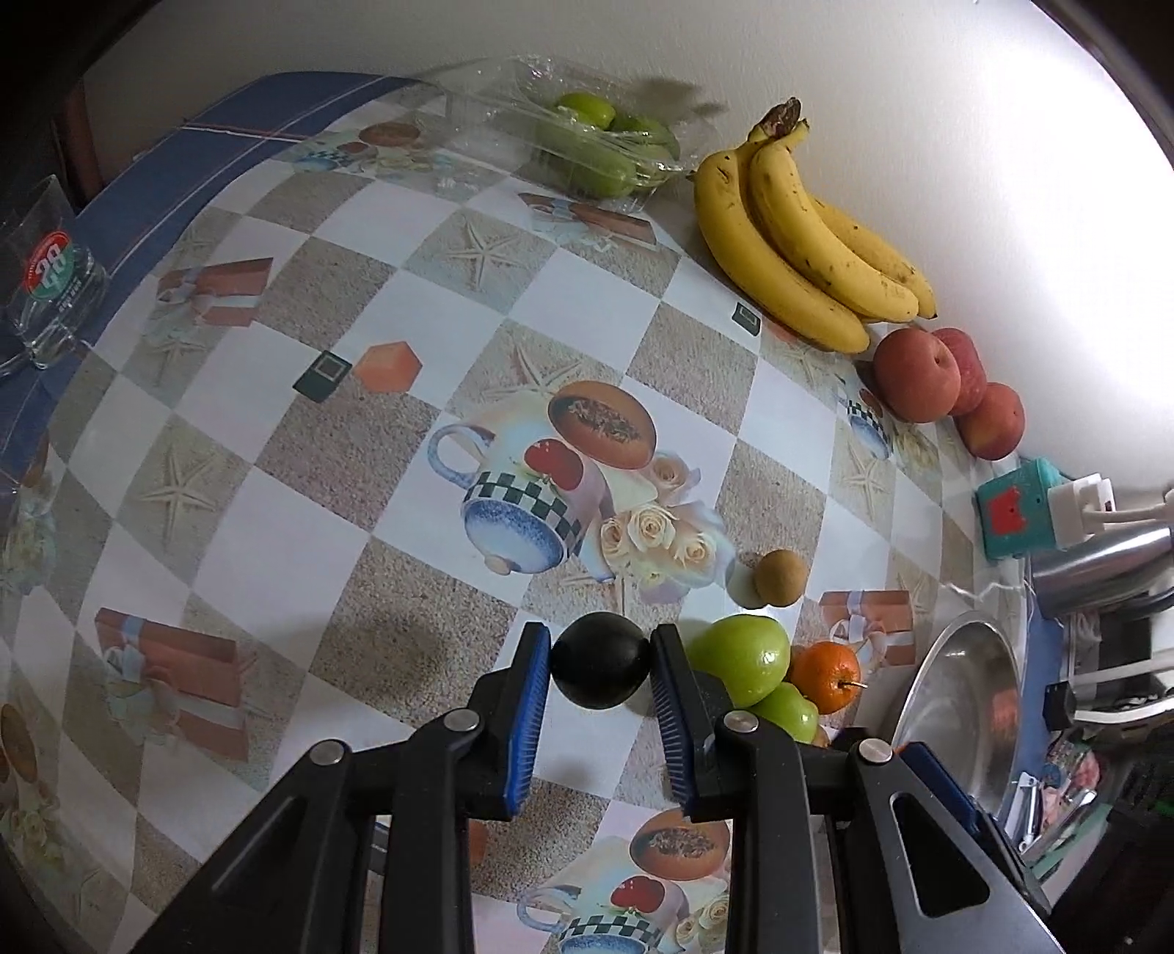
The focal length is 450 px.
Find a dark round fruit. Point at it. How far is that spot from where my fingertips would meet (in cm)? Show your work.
Where the fingertips would meet: at (593, 634), depth ≈ 13.1 cm
Dark round fruit: at (600, 670), depth ≈ 11.3 cm
Forward = object depth − fingertip depth = 11.3 − 13.1 = -1.8 cm
Right of the fingertips ≈ 0.2 cm
Down from the fingertips ≈ 0.5 cm
Total distance = √(forward² + right² + down²) = √((-1.8)² + 0.2² + 0.5²) = 1.9 cm
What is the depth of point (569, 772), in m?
0.163
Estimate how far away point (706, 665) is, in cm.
16.4
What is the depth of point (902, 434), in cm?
28.6
